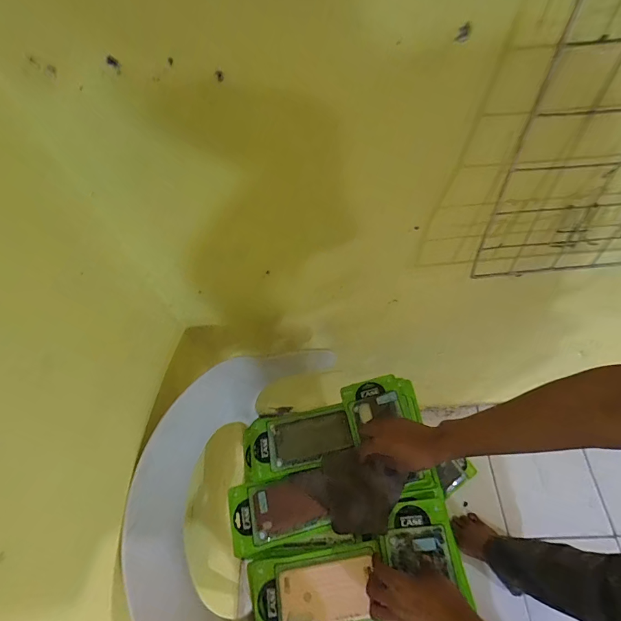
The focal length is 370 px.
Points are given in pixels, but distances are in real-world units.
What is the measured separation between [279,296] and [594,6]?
50.8cm

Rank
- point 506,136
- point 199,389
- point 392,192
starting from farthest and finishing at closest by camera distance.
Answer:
1. point 199,389
2. point 392,192
3. point 506,136

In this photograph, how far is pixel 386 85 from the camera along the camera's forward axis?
0.356 m

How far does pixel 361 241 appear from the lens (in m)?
0.551

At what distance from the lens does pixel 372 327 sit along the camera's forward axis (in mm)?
770

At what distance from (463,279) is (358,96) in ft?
1.275

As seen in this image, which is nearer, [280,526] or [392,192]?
[392,192]

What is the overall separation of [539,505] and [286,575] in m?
0.947

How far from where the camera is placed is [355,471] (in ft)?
2.183

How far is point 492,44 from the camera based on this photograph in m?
0.317

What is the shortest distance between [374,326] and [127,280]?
0.465 m

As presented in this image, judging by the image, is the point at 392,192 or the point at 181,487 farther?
the point at 181,487

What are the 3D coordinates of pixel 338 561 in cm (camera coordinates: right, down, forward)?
(4.6, 41.3, 60.1)

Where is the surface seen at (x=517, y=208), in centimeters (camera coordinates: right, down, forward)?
(27.7, -13.6, 49.3)

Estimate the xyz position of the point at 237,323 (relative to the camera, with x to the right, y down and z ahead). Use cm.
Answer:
(-14.3, 2.6, 72.5)

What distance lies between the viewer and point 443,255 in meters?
0.573

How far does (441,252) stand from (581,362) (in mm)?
693

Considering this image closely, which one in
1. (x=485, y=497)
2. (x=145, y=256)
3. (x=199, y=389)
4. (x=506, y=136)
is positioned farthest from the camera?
(x=485, y=497)

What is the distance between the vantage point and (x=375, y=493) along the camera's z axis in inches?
25.27

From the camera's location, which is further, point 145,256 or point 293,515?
point 293,515

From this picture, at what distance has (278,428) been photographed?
2.405ft

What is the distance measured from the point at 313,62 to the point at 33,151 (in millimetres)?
305

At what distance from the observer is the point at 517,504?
1.151 meters
